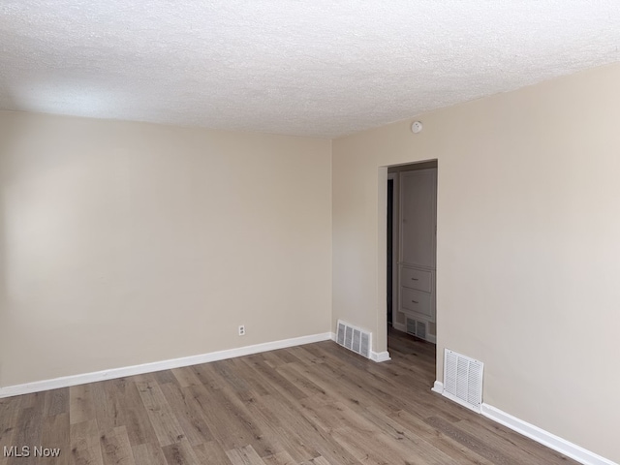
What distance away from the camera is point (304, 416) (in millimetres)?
3301

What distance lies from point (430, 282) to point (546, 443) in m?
2.39

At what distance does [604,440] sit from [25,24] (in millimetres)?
3845

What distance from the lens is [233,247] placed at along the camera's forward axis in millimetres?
4555

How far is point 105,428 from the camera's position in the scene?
10.2 ft

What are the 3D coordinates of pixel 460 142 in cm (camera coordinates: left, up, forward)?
(-122, 73, 342)

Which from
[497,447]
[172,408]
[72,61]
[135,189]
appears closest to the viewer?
[72,61]

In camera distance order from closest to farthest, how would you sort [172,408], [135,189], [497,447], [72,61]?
[72,61], [497,447], [172,408], [135,189]

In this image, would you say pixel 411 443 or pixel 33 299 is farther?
pixel 33 299

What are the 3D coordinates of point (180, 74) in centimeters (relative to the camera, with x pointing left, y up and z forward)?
(81, 99, 263)

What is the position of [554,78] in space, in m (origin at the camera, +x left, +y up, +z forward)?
(-1.59, 1.00, 2.74)

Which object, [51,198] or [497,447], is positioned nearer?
[497,447]

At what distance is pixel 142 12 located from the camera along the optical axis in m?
1.80

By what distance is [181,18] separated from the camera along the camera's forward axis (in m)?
1.87

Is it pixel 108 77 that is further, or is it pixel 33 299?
pixel 33 299

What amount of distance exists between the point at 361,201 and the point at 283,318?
1624 mm

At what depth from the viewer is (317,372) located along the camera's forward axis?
4.17 m

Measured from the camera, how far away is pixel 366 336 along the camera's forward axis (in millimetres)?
4574

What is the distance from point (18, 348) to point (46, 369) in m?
0.30

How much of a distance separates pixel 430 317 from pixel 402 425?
215 cm

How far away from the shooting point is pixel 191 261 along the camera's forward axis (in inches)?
171

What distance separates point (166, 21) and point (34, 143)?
8.07ft

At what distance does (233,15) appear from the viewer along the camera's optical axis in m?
1.84
